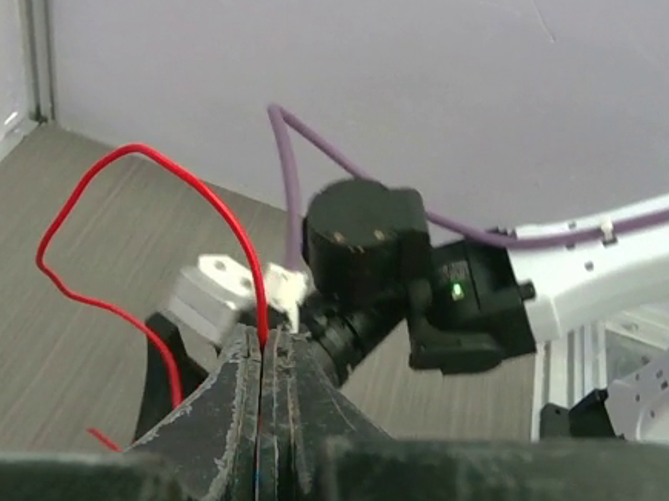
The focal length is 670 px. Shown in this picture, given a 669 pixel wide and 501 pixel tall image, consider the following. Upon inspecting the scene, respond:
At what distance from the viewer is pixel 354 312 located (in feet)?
1.363

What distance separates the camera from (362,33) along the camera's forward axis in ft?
2.459

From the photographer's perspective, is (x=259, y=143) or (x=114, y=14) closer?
(x=114, y=14)

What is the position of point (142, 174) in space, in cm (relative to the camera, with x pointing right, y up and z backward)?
(-25.5, 10.1, -86.3)

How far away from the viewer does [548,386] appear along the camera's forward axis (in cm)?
79.6

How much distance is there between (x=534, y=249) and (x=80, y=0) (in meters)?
0.652

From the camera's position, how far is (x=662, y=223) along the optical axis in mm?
413

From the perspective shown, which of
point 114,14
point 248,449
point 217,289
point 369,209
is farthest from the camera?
point 114,14

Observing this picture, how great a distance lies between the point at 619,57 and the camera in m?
0.707

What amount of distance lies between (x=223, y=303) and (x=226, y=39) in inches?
21.62

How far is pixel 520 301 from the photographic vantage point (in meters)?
0.410

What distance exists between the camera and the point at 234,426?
0.282ft

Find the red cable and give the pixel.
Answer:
(136, 148)

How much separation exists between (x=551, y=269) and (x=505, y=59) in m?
0.389

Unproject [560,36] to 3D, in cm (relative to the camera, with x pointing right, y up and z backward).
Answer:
(23.2, 22.2, -70.6)

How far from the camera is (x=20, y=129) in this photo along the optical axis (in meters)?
0.879

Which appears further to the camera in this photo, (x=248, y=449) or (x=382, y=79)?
(x=382, y=79)

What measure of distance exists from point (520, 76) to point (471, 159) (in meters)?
0.120
